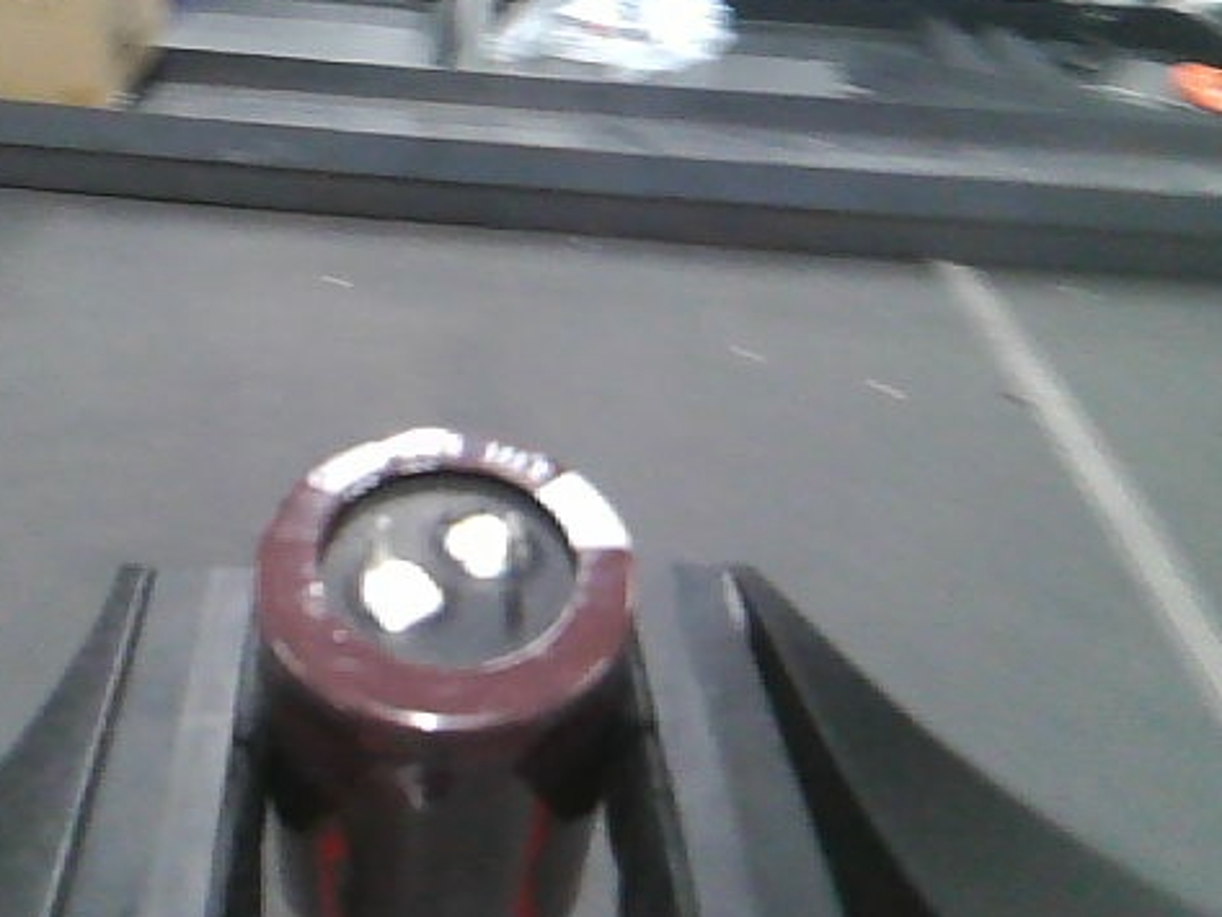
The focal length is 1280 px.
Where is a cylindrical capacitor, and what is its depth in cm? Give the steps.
Pixel: (445, 574)
Endpoints: (267, 701), (618, 701)
Size in pixels = 618 - 267 = 351 px
True size ~ 2.6 cm
Distance = focal length * true size / size in pixels = 1280 * 2.6 / 351 = 9.5 cm
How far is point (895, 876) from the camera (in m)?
0.072
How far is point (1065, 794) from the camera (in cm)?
58.1
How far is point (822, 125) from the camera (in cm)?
125.1
